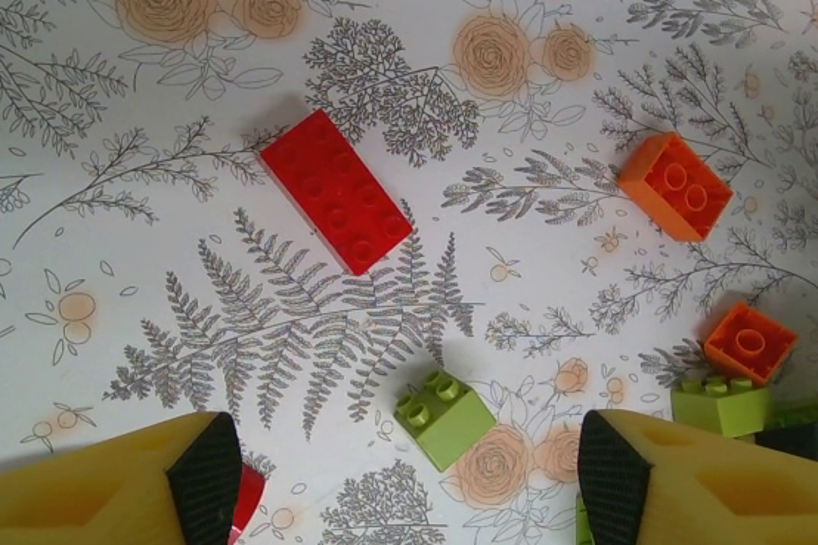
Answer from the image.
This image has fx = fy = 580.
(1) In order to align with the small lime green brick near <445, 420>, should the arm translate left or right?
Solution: Right, no doubt.
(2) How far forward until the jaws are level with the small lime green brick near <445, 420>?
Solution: 10.4 centimeters ahead.
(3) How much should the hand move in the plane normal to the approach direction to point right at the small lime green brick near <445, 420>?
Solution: It's 1.7 centimeters right and 9.8 centimeters down.
